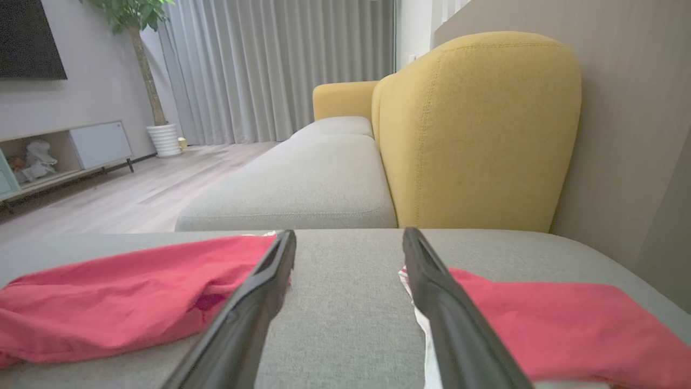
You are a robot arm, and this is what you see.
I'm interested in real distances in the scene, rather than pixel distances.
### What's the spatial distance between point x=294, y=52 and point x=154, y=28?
1.52 m

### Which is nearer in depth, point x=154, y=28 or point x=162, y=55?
point x=154, y=28

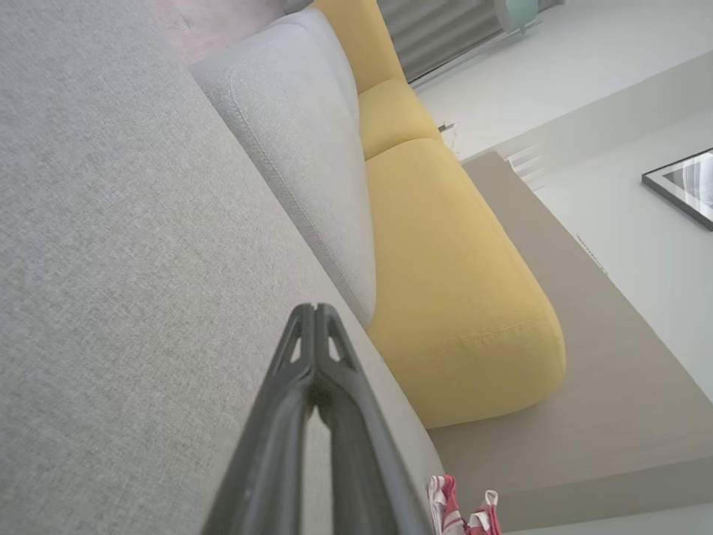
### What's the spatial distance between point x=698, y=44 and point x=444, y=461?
2.20 m

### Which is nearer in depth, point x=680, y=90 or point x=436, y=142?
point x=436, y=142

